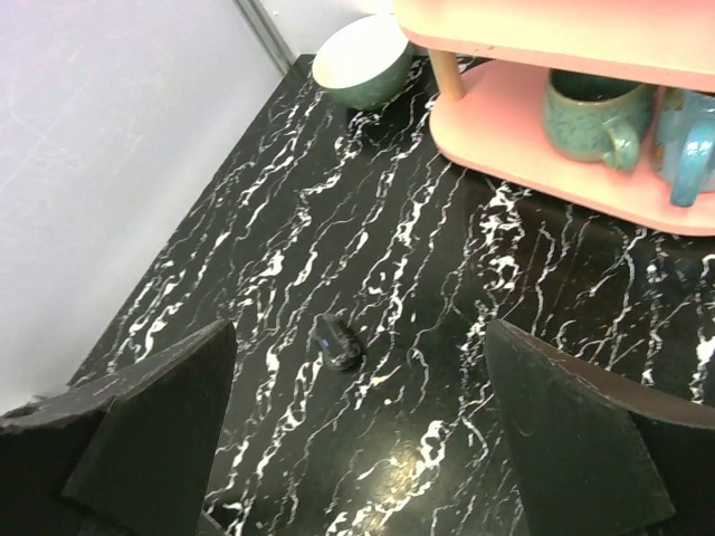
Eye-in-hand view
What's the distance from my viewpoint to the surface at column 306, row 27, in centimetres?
77.5
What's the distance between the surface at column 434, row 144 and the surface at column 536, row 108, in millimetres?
137
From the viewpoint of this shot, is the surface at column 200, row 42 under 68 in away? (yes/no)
yes
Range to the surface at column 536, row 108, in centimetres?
52.1
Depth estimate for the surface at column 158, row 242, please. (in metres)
0.732
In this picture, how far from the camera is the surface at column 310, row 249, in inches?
23.4
